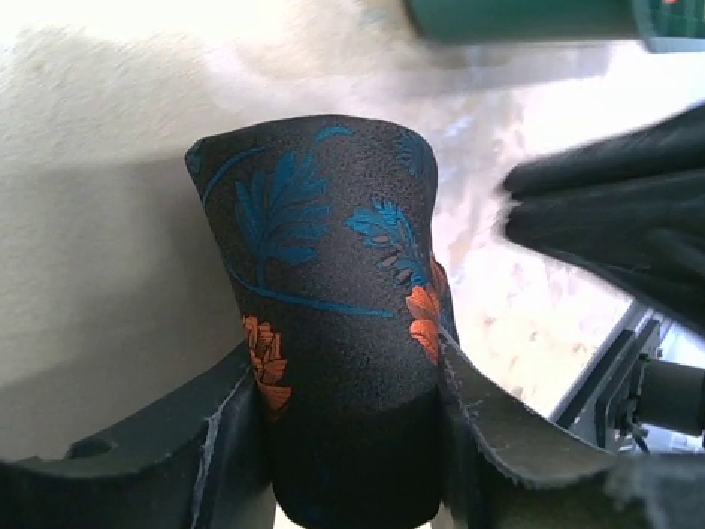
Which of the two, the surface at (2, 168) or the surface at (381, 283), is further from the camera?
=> the surface at (2, 168)
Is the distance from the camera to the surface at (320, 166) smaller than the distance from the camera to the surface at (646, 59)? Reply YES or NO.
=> YES
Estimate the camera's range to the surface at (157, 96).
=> 13.9 centimetres
